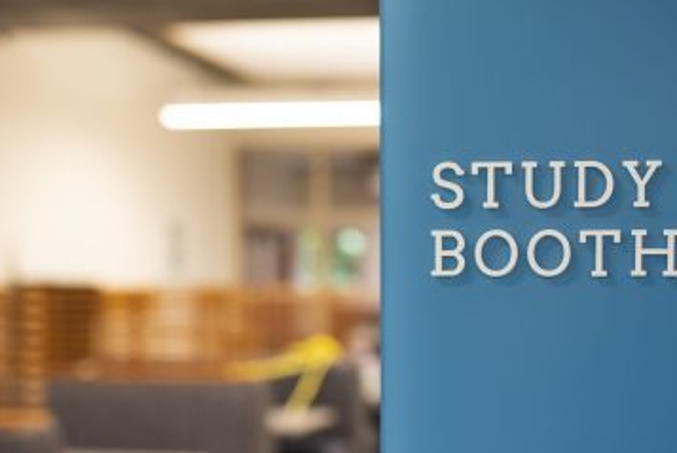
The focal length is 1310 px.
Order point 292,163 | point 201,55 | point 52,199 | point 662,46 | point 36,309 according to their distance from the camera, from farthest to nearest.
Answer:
point 292,163 > point 201,55 > point 52,199 > point 36,309 > point 662,46

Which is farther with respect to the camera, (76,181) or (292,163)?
(292,163)

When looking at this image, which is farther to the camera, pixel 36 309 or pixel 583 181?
pixel 36 309

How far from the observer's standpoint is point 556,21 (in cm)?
212

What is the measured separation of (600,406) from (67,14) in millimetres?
6099

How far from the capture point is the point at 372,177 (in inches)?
644

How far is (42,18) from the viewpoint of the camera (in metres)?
7.70

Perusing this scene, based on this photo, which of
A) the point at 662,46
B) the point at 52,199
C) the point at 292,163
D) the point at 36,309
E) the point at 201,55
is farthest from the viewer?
the point at 292,163

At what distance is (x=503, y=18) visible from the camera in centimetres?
213

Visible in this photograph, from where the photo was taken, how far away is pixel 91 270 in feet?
34.6

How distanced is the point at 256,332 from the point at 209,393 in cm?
438

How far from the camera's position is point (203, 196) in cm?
1374

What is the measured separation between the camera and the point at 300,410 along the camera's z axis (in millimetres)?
9555

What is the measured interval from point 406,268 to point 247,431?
16.1ft

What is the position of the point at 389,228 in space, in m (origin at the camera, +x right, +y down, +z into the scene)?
(0.08, 0.00, 2.14)

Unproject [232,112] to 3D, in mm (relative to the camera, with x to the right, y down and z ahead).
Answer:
(-678, -725, 8409)

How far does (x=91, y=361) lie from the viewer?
6952mm

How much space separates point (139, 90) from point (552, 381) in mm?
10142

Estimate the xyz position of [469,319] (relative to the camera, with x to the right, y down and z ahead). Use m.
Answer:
(0.21, 0.15, 2.11)

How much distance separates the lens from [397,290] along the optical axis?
6.98ft

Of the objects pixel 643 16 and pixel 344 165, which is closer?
pixel 643 16

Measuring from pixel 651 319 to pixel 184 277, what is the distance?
36.0ft

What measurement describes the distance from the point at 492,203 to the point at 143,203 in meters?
9.96
